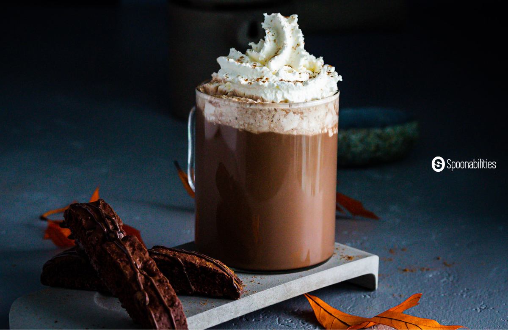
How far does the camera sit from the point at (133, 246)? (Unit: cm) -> I'd say 55.6 cm.
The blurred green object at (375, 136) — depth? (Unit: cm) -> Estimated at 85.3 cm.
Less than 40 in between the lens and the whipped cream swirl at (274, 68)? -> Yes
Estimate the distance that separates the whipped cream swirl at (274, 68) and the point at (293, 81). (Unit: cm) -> I get 1.6 cm.
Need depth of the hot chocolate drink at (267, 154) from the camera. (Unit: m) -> Estimated at 0.582 m.
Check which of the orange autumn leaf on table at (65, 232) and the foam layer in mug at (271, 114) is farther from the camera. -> The orange autumn leaf on table is further away.
